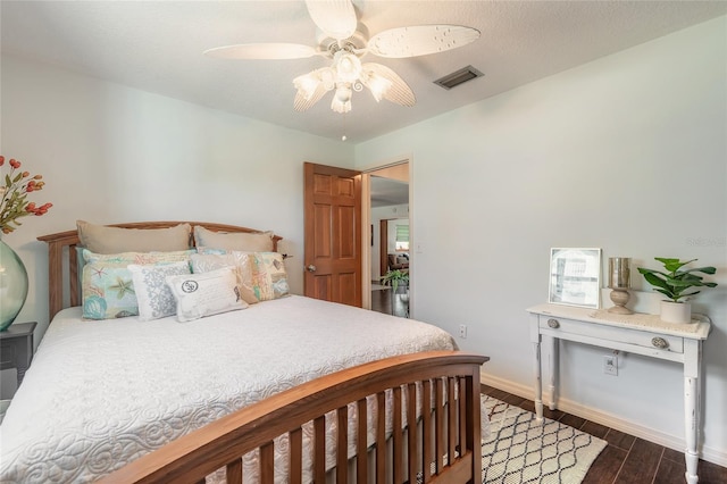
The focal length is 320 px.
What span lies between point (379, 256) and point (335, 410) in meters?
9.09

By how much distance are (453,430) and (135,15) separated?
252 centimetres

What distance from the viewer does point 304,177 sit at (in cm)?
339

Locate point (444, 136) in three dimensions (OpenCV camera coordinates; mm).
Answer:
(773, -1000, 3068)

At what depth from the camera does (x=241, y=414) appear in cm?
79

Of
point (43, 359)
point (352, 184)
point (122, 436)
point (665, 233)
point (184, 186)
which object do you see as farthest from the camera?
point (352, 184)

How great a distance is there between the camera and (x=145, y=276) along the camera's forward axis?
185cm

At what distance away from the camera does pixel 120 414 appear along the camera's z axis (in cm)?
83

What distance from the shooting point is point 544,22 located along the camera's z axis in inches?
70.0

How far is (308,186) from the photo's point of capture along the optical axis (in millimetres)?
3402

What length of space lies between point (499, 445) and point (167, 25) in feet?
10.0

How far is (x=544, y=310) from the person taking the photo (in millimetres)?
2123

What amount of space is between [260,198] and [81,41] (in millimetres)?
1649

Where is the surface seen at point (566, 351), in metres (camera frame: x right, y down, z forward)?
(1.46, 0.79, 2.33)

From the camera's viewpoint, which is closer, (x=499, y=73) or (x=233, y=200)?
(x=499, y=73)

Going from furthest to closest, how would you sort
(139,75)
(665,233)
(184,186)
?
(184,186) → (139,75) → (665,233)

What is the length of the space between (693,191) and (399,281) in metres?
6.56

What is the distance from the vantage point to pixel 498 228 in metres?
2.68

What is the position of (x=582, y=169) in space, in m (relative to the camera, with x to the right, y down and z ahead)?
(1.52, -0.50, 2.24)

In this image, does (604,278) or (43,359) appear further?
(604,278)

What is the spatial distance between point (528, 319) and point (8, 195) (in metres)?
3.69

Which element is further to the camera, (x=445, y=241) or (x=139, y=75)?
(x=445, y=241)

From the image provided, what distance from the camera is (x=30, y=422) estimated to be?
781mm
